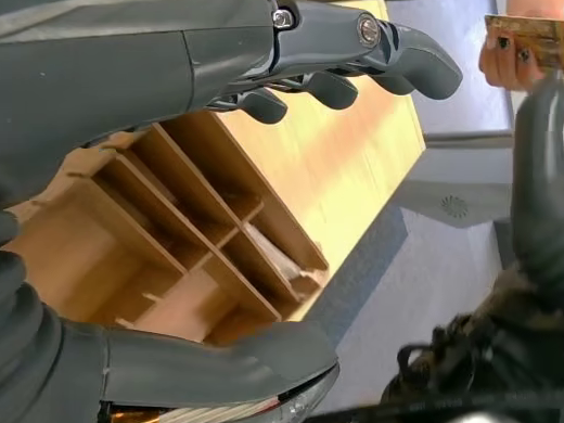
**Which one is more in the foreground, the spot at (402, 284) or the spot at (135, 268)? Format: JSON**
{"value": "spot at (135, 268)"}

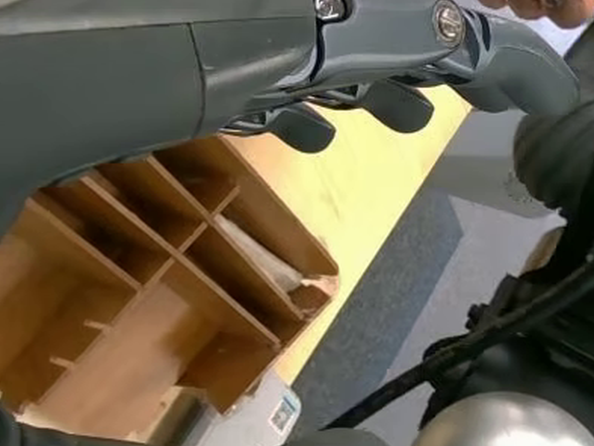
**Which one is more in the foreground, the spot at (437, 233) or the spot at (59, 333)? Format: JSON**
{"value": "spot at (59, 333)"}

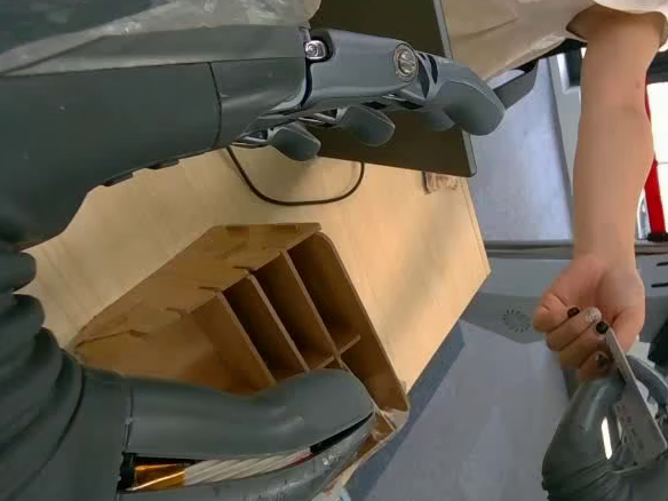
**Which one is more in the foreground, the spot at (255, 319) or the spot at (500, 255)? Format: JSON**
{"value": "spot at (255, 319)"}

